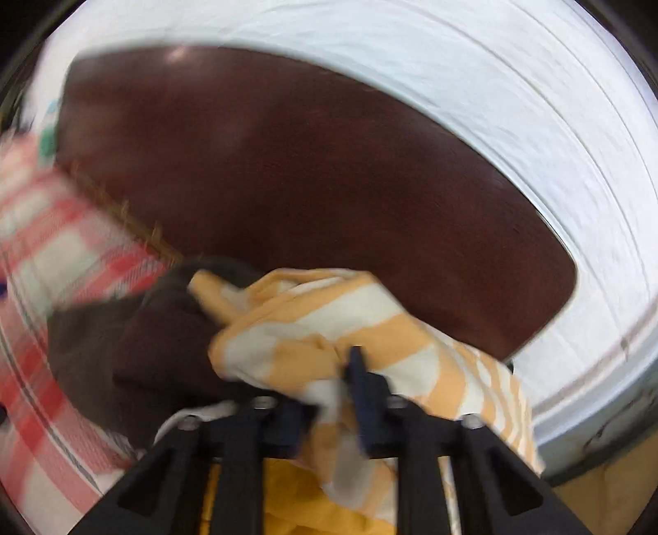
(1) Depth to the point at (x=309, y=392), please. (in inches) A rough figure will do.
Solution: Close to 4in.
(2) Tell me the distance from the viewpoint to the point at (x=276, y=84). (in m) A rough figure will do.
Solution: Its depth is about 0.16m.
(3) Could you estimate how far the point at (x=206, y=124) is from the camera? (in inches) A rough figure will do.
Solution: The point at (x=206, y=124) sits about 7in away.
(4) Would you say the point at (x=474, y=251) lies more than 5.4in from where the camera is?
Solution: yes
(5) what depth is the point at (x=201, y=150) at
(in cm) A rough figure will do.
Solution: About 20cm.
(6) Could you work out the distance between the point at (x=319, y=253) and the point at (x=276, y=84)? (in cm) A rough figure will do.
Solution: Around 16cm, point to point.
